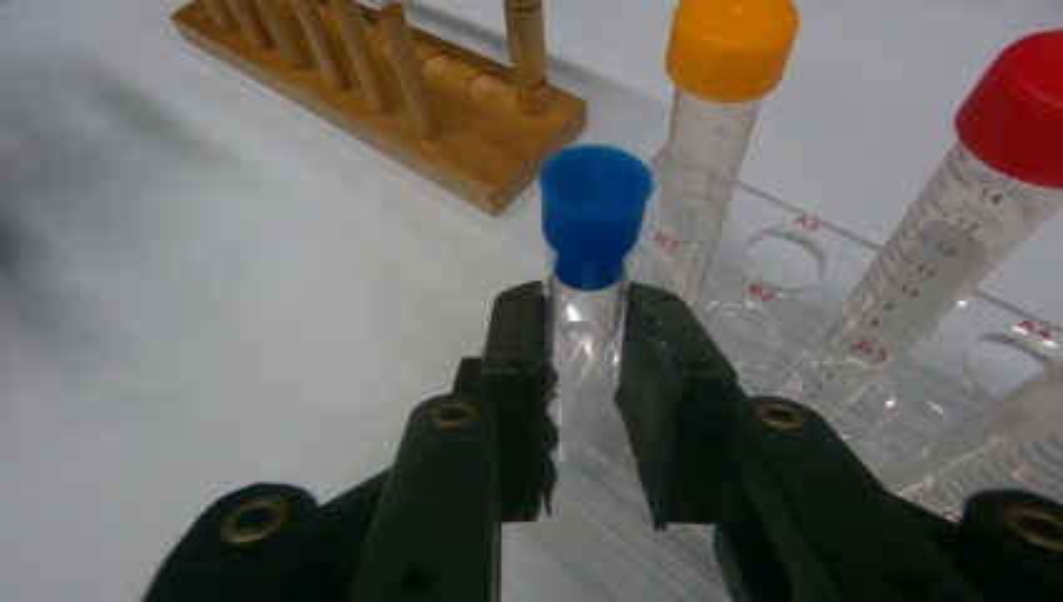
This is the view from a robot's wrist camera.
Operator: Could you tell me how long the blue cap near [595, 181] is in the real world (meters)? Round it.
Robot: 0.02
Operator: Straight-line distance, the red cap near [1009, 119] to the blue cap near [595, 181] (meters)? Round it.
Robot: 0.06
